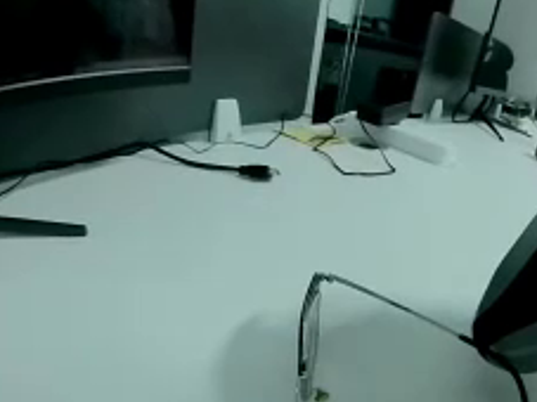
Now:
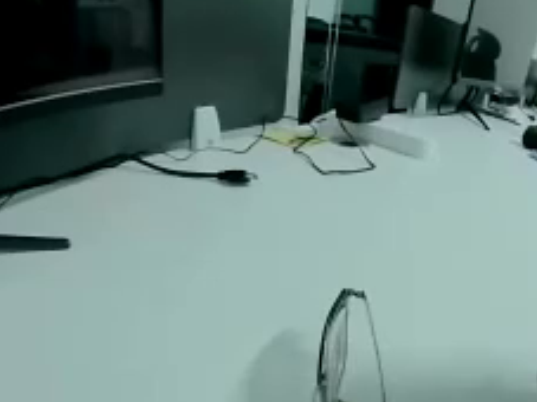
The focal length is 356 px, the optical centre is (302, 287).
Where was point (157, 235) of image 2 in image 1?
[179, 227]
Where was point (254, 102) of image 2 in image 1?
[273, 98]
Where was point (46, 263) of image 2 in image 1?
[57, 249]
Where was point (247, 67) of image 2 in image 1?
[270, 61]
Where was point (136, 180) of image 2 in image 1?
[154, 169]
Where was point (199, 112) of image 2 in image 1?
[221, 104]
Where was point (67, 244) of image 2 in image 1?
[83, 231]
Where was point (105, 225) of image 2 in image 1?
[120, 213]
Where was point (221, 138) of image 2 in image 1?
[241, 132]
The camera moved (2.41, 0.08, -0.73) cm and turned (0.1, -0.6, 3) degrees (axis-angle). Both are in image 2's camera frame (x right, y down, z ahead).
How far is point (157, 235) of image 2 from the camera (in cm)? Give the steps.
In image 1: (179, 227)
Lens distortion: too large to triangulate
Estimated depth ≈ 30.3 cm
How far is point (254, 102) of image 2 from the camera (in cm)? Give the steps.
In image 1: (273, 98)
Lens distortion: too large to triangulate
Estimated depth ≈ 52.0 cm
